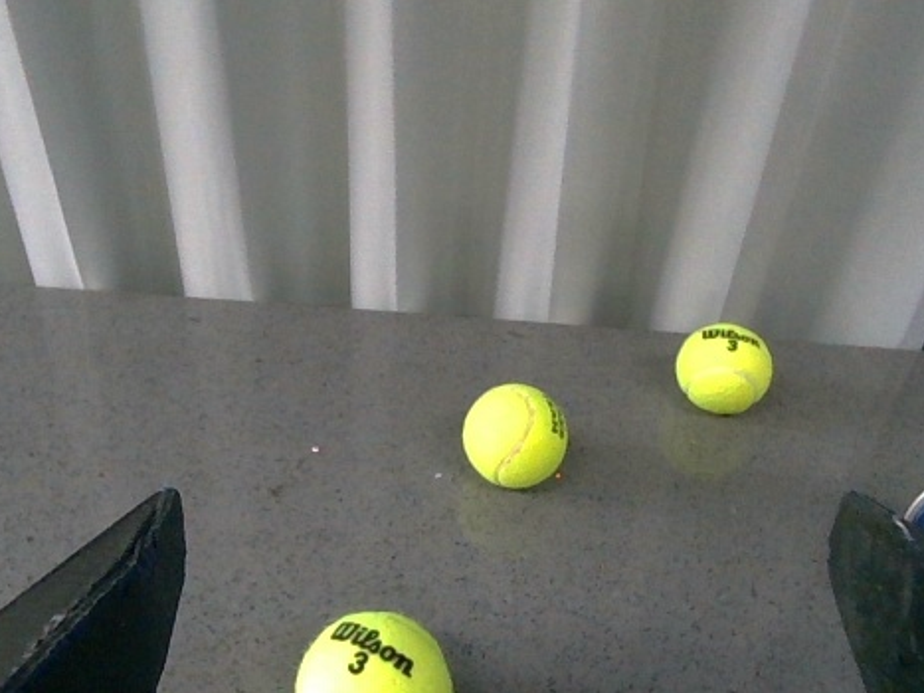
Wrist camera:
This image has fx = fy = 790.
Question: Output the position of the lettered ball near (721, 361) relative to the camera: x, y, z in m, axes x forward, y left, z up.
Answer: (0.572, -0.212, -0.002)

